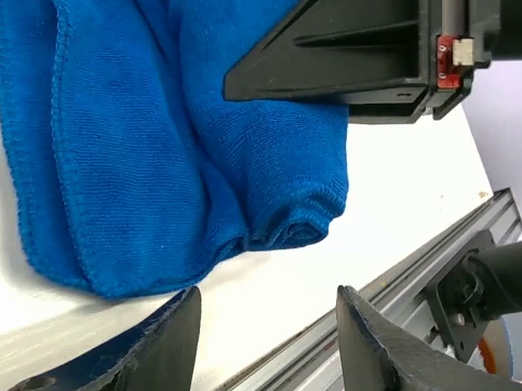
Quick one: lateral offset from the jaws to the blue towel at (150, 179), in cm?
Around 4.6 cm left.
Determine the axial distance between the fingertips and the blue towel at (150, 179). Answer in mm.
39 mm more.
